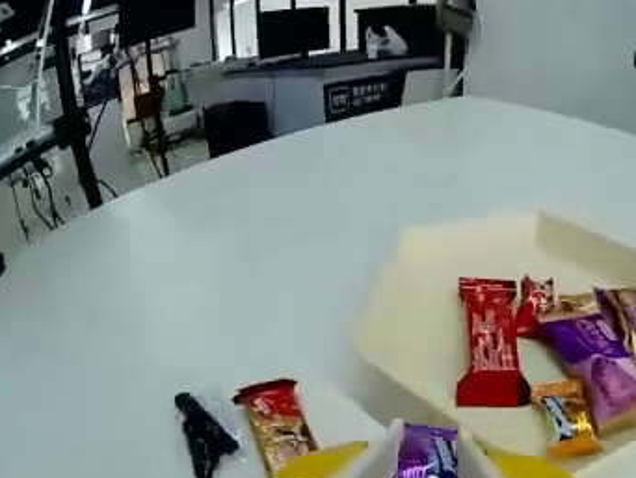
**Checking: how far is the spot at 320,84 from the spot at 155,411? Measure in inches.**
About 78 inches

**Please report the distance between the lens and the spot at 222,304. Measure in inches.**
About 11 inches

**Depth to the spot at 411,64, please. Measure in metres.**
About 2.15 metres

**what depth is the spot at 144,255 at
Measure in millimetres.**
About 360 millimetres

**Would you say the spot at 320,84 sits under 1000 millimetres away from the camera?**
No

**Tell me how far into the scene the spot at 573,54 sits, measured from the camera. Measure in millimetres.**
About 1846 millimetres

